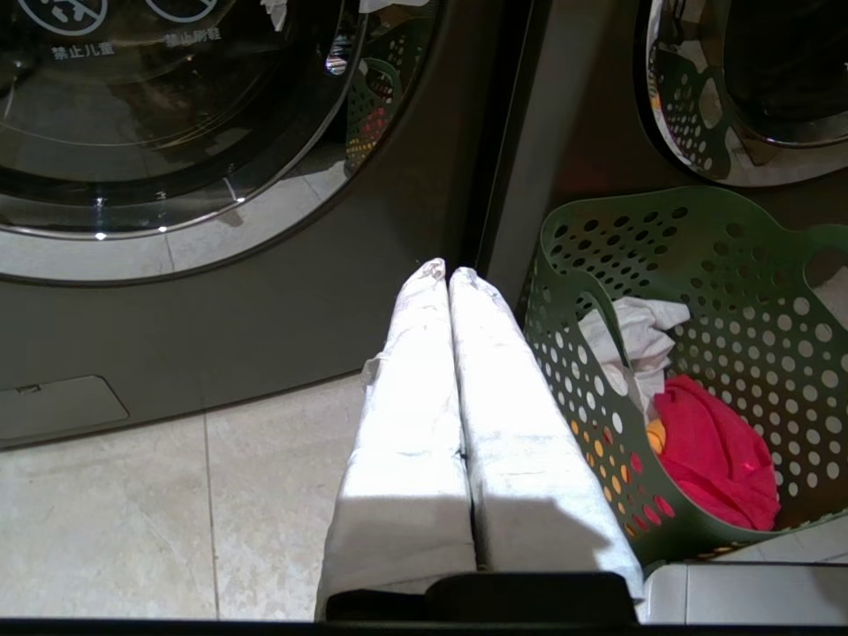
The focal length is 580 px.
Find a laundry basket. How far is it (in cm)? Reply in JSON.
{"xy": [686, 246], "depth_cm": 70.6}
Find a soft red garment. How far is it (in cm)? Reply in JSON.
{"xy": [714, 458], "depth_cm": 64.4}
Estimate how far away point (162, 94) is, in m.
0.443
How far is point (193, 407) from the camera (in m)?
0.775
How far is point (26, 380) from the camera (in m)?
0.649
